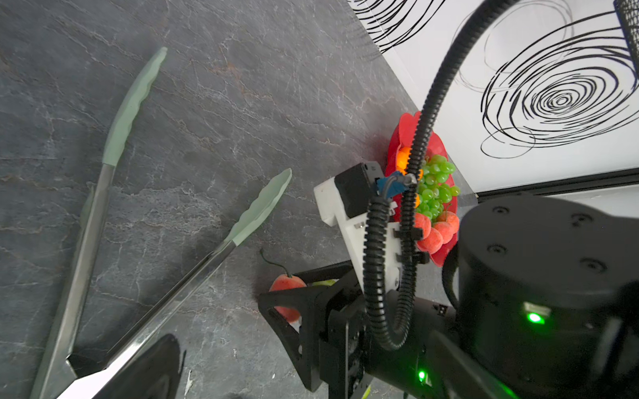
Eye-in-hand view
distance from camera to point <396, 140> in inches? 16.6 inches
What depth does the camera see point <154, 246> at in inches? 7.6 inches
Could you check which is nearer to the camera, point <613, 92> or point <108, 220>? point <108, 220>
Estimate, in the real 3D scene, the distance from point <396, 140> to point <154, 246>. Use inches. 14.0 inches
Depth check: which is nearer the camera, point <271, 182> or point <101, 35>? point <101, 35>
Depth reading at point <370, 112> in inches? 18.2 inches
